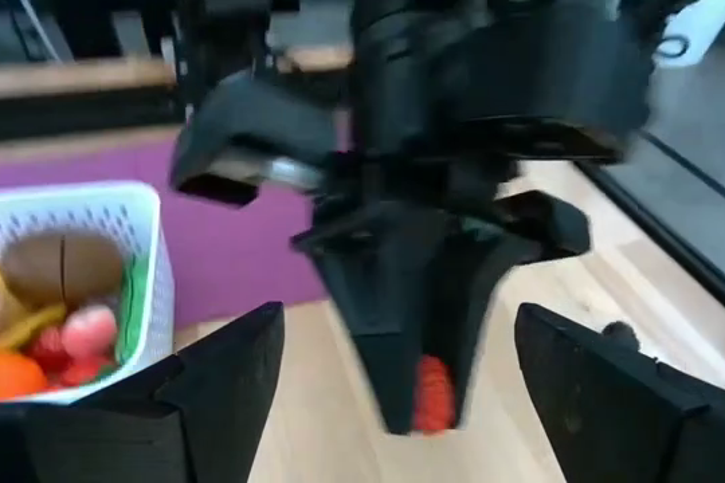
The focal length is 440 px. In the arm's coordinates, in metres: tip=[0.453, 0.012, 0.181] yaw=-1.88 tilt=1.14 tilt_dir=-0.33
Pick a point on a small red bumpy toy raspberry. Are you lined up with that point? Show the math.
Small red bumpy toy raspberry: pixel (434, 400)
Where the gripper would land if lowered vertically: (386, 403)
Offset right in the picture ~ 0.018 m
Offset up in the picture ~ 0.006 m
Picture right, in the arm's axes = (cos(yaw), sin(yaw)) = (cos(-1.88), sin(-1.88)) = (-0.304, -0.953)
Picture up, in the arm's axes = (-sin(yaw), cos(yaw)) = (0.953, -0.304)
Move = offset right * picture right + offset up * picture up = 0.018 * (-0.304, -0.953) + 0.006 * (0.953, -0.304) = (0.000, -0.019) m
Target = tip + move = (0.453, 0.012) + (0.000, -0.019) = (0.453, -0.007) m
Length of the move = sqrt(0.000**2 + (-0.019)**2) = 0.019 m
Lined up (within 0.02 m)? 0.019 < 0.02, so yes
